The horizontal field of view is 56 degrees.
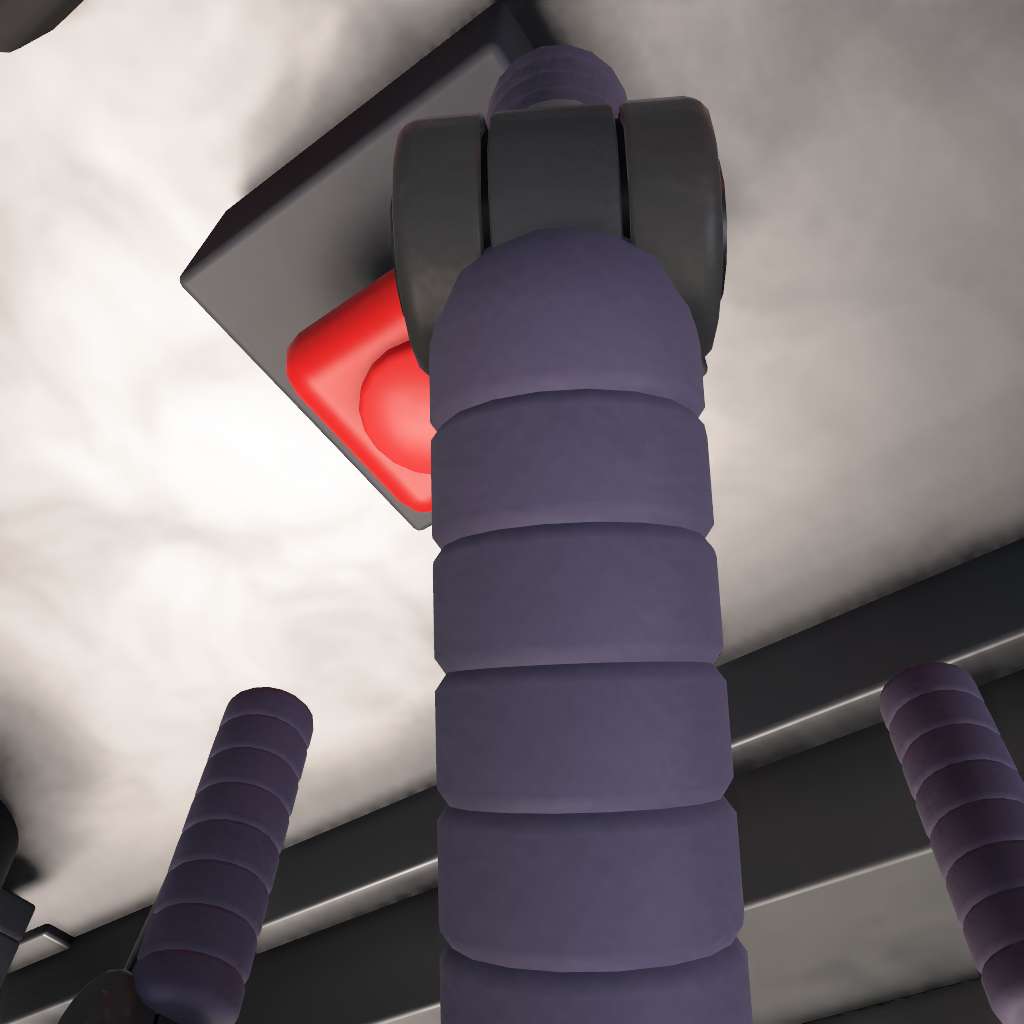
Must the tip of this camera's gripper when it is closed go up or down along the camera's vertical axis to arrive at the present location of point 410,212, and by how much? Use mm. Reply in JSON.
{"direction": "up", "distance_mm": 20}

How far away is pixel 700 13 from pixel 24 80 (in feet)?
0.485

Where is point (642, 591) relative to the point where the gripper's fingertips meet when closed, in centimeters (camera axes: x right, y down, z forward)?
(-0.4, -0.2, -9.1)

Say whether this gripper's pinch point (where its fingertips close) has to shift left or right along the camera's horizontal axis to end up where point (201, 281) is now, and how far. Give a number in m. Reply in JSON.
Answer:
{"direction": "left", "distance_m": 0.072}

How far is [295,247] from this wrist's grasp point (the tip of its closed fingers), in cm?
9.7

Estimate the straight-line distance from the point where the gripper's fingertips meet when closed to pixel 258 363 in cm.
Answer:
10.5

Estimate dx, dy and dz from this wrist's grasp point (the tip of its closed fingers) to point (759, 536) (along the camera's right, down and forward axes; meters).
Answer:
(0.064, 0.002, 0.155)

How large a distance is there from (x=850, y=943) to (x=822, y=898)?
27 millimetres

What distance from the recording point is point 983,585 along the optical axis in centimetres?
28.2

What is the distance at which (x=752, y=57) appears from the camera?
8.14 inches

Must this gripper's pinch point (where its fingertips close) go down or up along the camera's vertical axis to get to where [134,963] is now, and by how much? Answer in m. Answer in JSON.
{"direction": "down", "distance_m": 0.050}

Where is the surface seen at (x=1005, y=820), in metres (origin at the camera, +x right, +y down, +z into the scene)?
(0.061, 0.038, 0.120)

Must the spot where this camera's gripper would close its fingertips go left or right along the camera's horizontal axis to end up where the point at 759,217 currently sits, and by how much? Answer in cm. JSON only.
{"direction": "right", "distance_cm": 4.9}

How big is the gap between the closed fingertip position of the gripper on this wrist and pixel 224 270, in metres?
0.106

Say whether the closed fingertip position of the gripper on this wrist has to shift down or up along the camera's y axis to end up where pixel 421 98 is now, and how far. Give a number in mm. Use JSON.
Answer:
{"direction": "up", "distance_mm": 80}

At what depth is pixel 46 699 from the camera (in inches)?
13.45

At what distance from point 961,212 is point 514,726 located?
0.228 metres

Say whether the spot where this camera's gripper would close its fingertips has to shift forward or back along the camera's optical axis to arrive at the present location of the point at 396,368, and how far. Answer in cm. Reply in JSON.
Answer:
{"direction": "forward", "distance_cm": 3.6}

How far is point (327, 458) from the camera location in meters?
0.274

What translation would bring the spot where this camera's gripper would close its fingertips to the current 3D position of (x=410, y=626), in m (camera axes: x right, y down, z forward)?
(-0.043, 0.032, 0.182)
